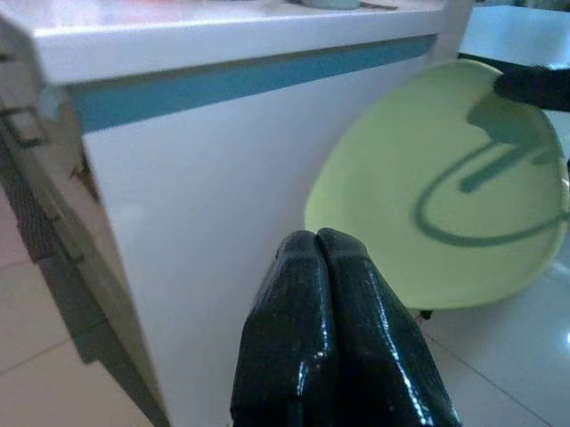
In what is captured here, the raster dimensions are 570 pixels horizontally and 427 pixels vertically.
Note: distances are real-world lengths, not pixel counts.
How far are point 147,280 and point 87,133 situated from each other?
210mm

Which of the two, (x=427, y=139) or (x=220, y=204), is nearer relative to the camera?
(x=427, y=139)

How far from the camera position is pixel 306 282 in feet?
0.226

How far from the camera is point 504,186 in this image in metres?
0.271

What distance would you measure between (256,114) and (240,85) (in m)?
0.046

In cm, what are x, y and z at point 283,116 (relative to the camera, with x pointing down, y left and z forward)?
(-12.6, 0.6, 46.4)

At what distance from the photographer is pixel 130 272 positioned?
1.405ft

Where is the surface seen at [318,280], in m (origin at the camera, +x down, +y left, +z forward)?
(0.013, -0.006, 0.070)

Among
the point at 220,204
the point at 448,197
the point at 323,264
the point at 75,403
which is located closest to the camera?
the point at 323,264

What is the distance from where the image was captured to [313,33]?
408 millimetres

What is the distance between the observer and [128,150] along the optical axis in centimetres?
34.5

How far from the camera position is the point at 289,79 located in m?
0.440

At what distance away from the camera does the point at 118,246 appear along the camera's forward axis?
1.302ft

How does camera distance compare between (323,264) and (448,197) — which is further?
(448,197)

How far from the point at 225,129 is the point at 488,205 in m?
0.277

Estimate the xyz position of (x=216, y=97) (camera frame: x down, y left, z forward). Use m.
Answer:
(-0.123, 0.075, 0.381)

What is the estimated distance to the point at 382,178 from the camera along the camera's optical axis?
343 millimetres

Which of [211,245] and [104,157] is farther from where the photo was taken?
[211,245]

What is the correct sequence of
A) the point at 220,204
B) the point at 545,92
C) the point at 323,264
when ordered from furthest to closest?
the point at 220,204
the point at 545,92
the point at 323,264

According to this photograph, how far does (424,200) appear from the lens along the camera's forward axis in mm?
314

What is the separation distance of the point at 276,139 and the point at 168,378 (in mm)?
432

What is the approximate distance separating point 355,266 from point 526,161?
0.839 ft

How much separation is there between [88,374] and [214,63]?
0.845 m
